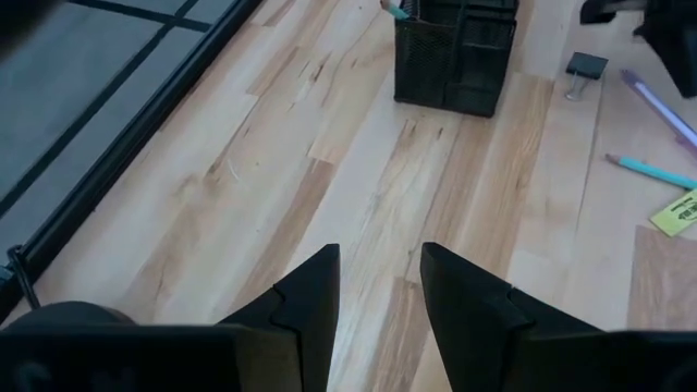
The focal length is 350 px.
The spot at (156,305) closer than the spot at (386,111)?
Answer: yes
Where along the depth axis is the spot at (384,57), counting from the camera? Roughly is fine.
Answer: That's 424 mm.
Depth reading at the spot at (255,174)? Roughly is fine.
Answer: That's 366 mm.
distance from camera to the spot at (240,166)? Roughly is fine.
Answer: Somewhere near 374 mm.
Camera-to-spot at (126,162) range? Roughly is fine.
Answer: Roughly 391 mm from the viewpoint.
